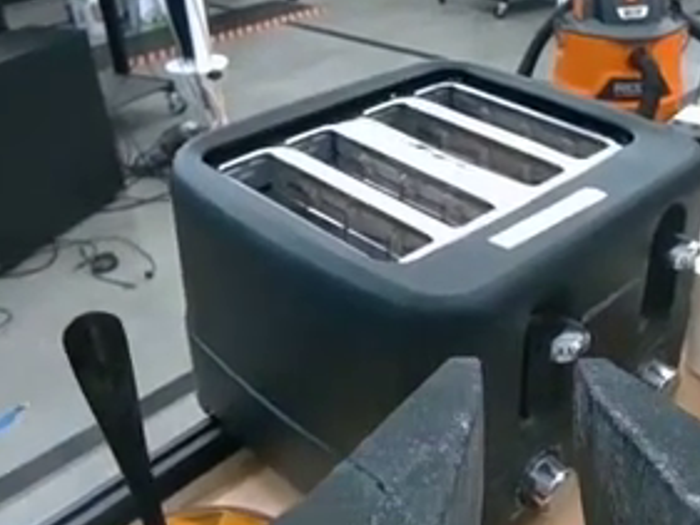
Question: Compute the norm of the vector from the spot at pixel column 48, row 65 to the spoon handle located at column 113, row 416.
Answer: 2.35 meters

Question: Quick one: the spot at pixel column 427, row 11 or the spot at pixel column 626, row 255, which is farther out from the camera?
Answer: the spot at pixel column 427, row 11

Question: From this vantage point, how far off is the spoon handle located at column 113, row 416?
Answer: 0.29 meters

Question: Is the spot at pixel column 633, row 419 in excess of 0.04 meters from the lens?
Answer: yes

